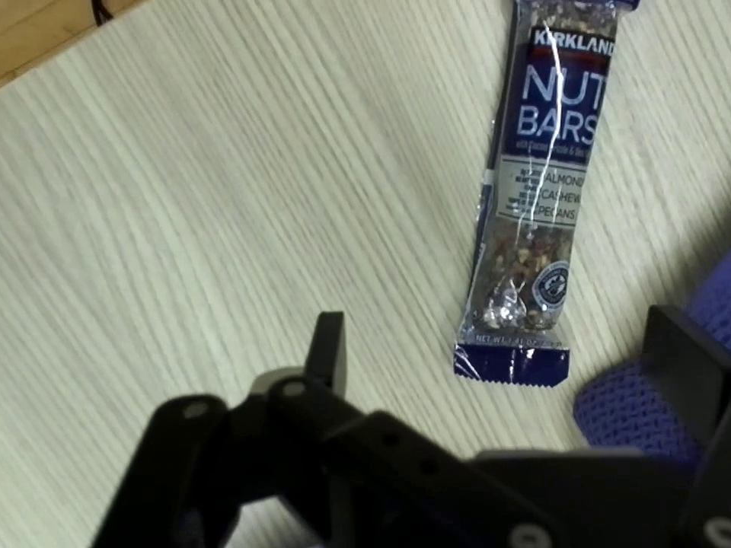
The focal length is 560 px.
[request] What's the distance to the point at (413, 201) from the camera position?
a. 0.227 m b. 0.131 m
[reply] a.
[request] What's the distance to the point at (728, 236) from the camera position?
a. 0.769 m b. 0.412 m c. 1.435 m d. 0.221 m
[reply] d.
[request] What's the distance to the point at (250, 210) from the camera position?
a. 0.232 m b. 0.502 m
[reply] a.
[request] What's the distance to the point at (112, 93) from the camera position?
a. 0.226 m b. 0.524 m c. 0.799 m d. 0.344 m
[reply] a.
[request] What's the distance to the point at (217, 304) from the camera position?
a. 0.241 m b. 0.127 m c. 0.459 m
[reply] a.
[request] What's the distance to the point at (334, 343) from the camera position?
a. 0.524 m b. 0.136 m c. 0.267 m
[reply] b.
